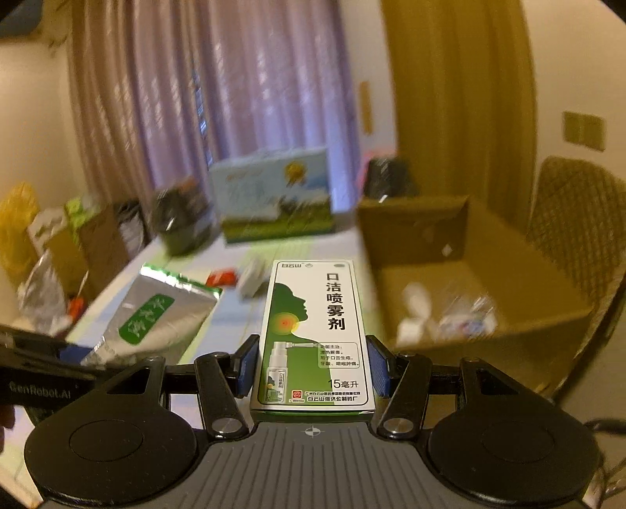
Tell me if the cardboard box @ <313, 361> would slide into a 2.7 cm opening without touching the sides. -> No
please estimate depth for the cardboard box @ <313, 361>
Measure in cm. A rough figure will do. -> Depth: 12 cm.
